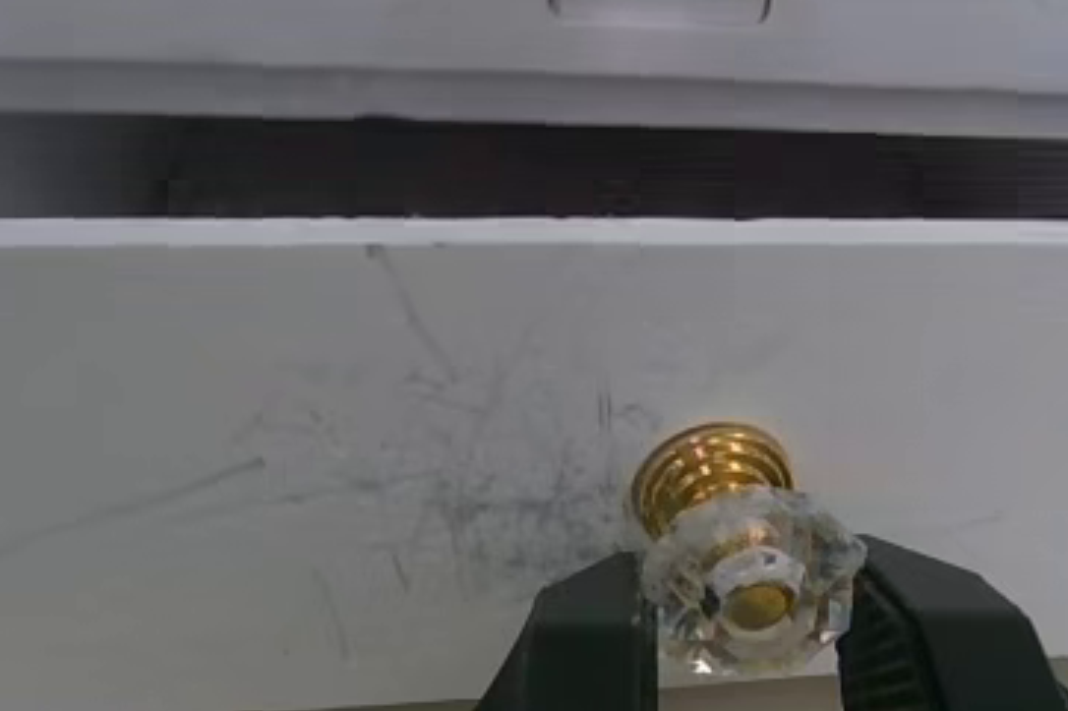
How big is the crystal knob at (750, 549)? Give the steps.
Physical size: about 2.0 cm
Opposite edges: (735, 425), (765, 674)
Apparent size = sqrt((765 - 735)^2 + (674 - 425)^2) = 251 px
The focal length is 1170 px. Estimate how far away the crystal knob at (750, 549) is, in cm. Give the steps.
Distance from the camera = focal length * physical size / apparent size = 1170 * 2.0 / 251 = 9.3 cm
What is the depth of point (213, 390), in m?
0.087
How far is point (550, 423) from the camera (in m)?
0.092
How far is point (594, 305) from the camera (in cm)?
8.7
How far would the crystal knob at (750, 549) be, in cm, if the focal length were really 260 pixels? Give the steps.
Distance from the camera = focal length * physical size / apparent size = 260 * 2.0 / 251 = 2.1 cm
